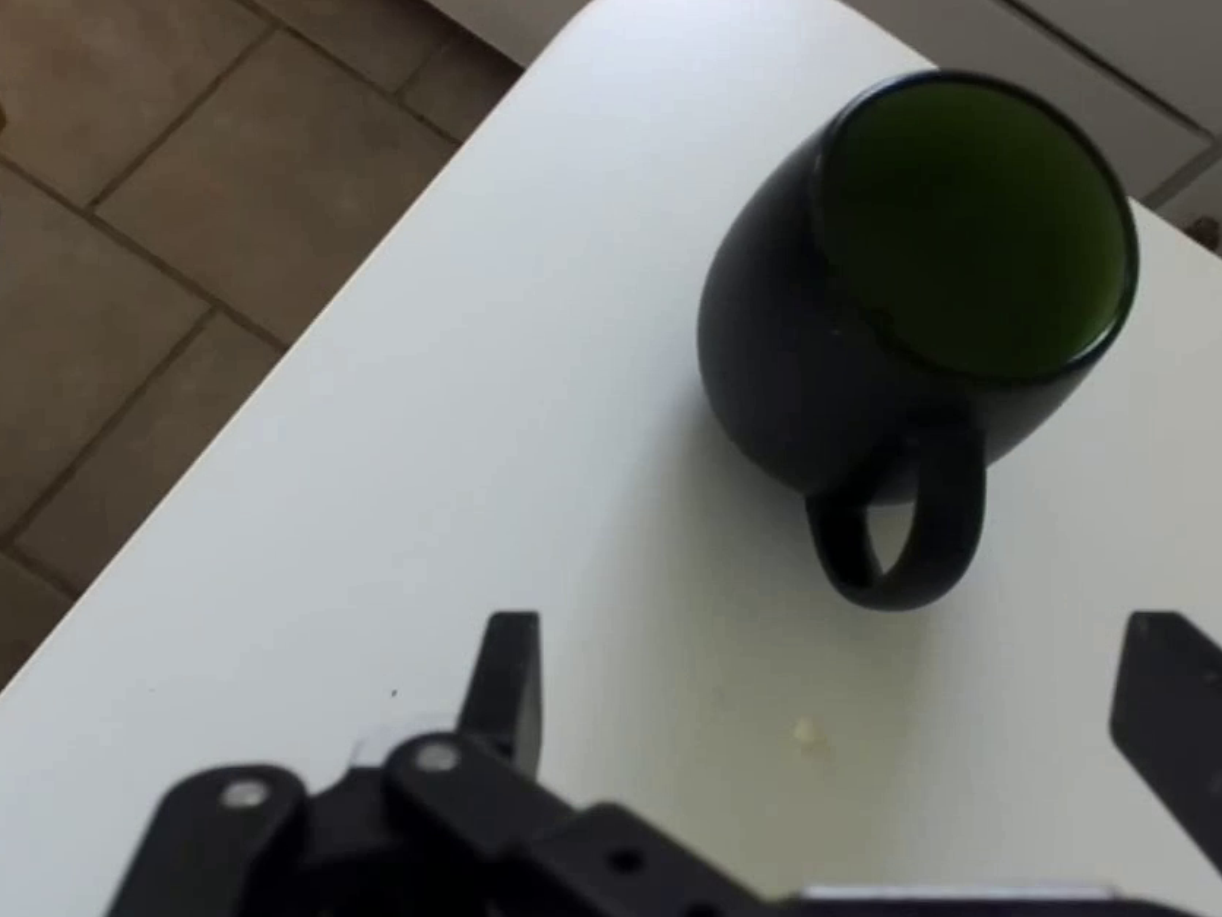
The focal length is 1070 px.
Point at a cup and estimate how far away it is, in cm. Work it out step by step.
Location: (915, 302)
Endpoints: (791, 487), (1040, 99)
Size in the image = √((1040 − 791)² + (487 − 99)²) = 461 px
Physical size ≈ 12.2 cm
Depth = focal length × physical size / size in the image = 1070 × 12.2 / 461 = 28.3 cm
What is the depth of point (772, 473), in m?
0.324
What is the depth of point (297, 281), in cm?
110.7
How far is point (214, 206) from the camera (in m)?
1.110
